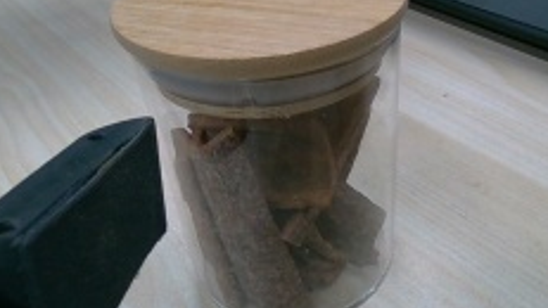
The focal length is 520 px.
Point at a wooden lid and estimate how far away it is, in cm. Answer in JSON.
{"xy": [269, 13], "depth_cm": 11.1}
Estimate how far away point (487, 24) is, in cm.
27.9
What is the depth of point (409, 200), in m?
0.185
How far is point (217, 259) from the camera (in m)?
0.135
